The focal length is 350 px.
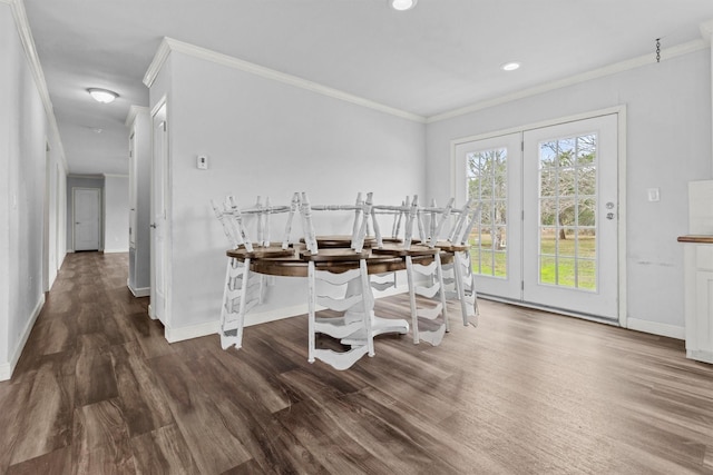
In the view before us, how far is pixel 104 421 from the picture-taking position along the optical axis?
63.7 inches

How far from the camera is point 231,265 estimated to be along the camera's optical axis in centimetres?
242

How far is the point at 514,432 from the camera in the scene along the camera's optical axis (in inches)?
59.7

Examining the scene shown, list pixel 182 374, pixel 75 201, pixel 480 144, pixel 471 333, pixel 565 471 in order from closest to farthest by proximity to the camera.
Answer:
pixel 565 471 < pixel 182 374 < pixel 471 333 < pixel 480 144 < pixel 75 201

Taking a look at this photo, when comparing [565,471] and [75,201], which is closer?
[565,471]

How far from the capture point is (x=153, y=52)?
9.42ft

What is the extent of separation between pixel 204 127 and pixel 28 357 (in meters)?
2.05

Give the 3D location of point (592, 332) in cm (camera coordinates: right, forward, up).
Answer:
(199, 293, -80)

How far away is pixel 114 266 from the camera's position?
23.1 feet

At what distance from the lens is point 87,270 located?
642 cm

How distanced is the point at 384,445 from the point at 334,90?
3.37m

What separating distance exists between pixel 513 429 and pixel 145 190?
4.53 meters

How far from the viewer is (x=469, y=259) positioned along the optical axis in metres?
2.81

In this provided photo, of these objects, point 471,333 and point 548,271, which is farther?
point 548,271

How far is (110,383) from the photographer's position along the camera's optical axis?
2.01m

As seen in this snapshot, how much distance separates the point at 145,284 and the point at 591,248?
16.4 ft

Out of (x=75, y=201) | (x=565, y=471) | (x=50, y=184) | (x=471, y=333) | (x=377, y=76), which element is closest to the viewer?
(x=565, y=471)

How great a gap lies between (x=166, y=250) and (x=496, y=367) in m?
2.65

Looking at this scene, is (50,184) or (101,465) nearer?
(101,465)

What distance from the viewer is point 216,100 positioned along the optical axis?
294cm

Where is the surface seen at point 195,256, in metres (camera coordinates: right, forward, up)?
(-1.32, 2.85, -0.16)

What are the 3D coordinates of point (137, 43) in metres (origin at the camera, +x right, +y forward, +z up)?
(-1.71, 2.72, 1.52)

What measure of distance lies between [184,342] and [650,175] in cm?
405
